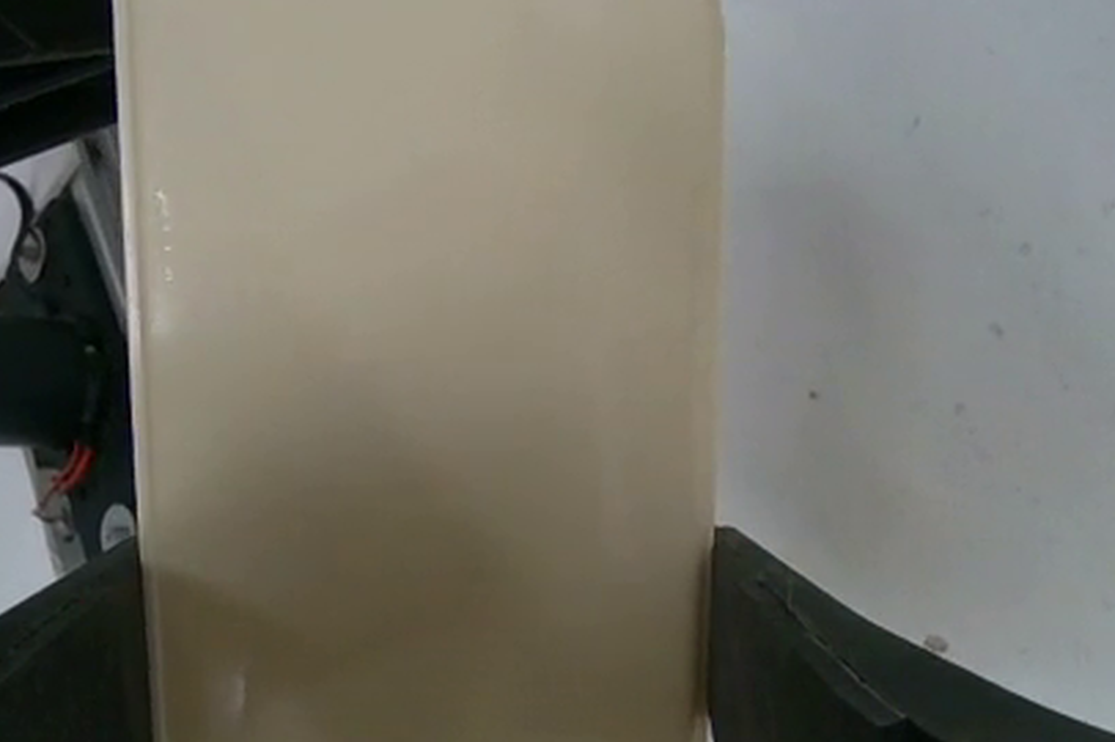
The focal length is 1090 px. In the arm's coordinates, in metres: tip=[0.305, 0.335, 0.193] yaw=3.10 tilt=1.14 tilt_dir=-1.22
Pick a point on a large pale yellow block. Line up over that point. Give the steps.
Large pale yellow block: at (424, 138)
Going straight down, the gripper lands at: (437, 555)
Gap right in the image ≈ 0.017 m
Gap up in the image ≈ 0.050 m
Image right, in the arm's axes = (cos(yaw), sin(yaw)) = (cos(3.10), sin(3.10)) = (-0.999, 0.042)
Image up, in the arm's axes = (-sin(yaw), cos(yaw)) = (-0.042, -0.999)
Move = gap right × image right + gap up × image up = 0.017 × (-0.999, 0.042) + 0.050 × (-0.042, -0.999) = (-0.019, -0.049) m
New position = tip + move = (0.305, 0.335) + (-0.019, -0.049) = (0.286, 0.286) m
Length of the move = √((-0.019)² + (-0.049)²) = 0.053 m
Lined up already (within 0.02 m)? 0.053 ≥ 0.02, so no
